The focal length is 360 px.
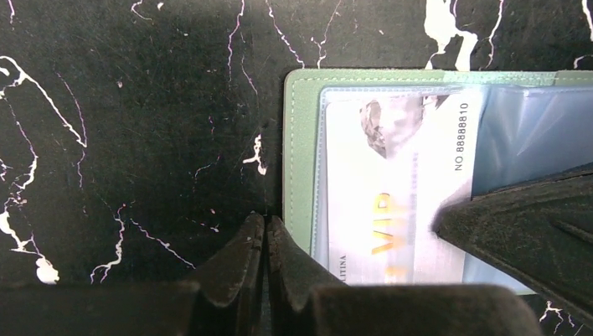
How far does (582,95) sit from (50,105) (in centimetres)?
19.1

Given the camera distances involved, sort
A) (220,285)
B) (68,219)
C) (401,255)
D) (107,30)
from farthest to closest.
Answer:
(401,255) → (68,219) → (107,30) → (220,285)

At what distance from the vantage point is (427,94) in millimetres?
136

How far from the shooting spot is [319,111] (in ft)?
0.435

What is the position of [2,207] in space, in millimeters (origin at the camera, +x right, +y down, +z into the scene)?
(-112, 15, 129)

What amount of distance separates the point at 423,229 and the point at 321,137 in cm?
5.8

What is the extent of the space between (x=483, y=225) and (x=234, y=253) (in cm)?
9.2

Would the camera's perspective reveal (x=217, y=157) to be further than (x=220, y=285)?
Yes

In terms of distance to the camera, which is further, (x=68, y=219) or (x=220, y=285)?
(x=68, y=219)

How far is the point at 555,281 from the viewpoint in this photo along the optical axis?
12.2cm

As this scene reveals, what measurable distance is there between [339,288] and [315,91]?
10.5 cm

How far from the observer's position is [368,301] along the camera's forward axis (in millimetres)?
33

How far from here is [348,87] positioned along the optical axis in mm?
132

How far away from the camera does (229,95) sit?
0.128 metres

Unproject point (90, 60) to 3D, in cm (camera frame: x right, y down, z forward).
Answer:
(-6.9, -3.6, 11.6)

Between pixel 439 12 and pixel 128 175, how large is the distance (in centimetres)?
12.6

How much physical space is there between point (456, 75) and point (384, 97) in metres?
0.028

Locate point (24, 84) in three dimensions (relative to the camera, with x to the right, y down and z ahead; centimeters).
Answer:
(-9.1, -2.8, 11.5)

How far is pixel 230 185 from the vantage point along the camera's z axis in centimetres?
14.1

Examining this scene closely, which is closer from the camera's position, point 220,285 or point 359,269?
point 220,285

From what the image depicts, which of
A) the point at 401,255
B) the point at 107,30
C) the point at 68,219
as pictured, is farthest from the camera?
the point at 401,255

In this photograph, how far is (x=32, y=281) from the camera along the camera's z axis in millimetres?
142

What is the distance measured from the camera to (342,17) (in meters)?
0.125
